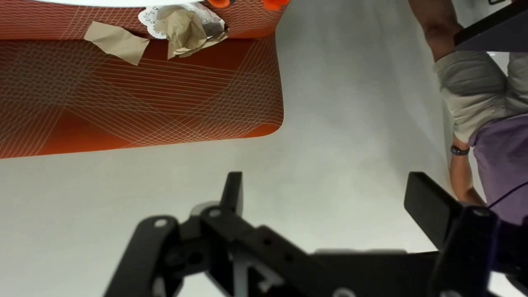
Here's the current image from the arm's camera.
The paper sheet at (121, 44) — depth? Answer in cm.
About 97.6 centimeters.
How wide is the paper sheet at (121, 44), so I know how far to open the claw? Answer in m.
About 0.090 meters.
